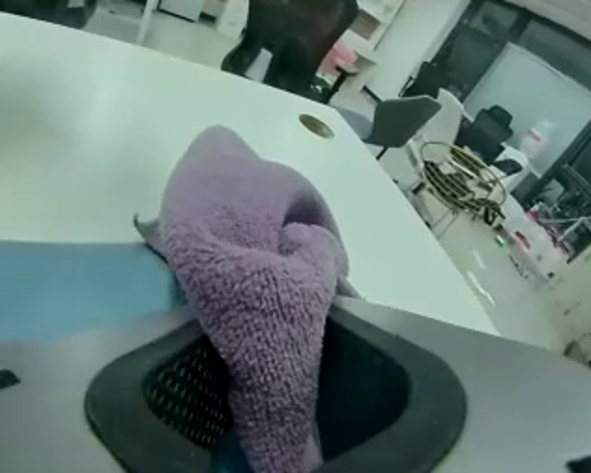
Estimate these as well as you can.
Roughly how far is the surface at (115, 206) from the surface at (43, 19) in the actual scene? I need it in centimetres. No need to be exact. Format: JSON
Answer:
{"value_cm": 146}
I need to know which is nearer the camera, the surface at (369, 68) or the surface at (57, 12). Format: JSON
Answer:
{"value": "surface at (57, 12)"}
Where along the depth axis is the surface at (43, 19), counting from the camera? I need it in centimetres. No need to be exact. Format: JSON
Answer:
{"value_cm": 74}
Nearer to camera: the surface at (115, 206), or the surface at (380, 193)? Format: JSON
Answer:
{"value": "surface at (115, 206)"}
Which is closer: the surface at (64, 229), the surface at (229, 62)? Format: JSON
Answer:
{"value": "surface at (64, 229)"}
